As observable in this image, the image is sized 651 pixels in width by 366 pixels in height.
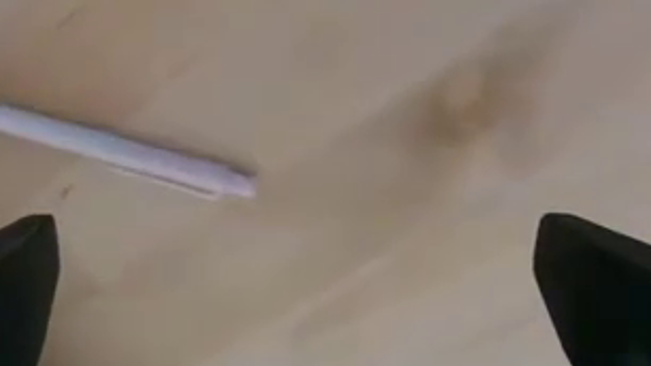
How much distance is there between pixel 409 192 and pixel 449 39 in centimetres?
5.5

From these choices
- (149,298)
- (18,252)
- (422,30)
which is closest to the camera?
(18,252)

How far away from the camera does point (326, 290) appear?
26.1 centimetres

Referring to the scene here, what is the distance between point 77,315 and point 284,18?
0.487 ft

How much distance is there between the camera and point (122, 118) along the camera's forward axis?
0.738ft

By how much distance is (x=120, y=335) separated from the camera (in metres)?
0.274

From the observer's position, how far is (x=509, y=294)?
261mm

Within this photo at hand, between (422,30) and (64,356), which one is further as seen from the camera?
(64,356)

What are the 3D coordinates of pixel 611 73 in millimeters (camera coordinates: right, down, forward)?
(85, -33, 218)

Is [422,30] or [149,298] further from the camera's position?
[149,298]

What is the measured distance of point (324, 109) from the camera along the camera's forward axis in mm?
224

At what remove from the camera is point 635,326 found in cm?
8.6

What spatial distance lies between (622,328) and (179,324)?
0.208 metres

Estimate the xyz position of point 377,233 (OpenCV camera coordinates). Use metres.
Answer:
(0.017, 0.017, 0.248)

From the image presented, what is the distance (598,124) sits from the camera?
0.743 feet

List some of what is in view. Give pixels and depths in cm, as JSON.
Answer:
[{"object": "pale pencil", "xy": [52, 139], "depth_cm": 22.5}]

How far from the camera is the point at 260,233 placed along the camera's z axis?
0.248 m

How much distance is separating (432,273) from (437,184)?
37 mm
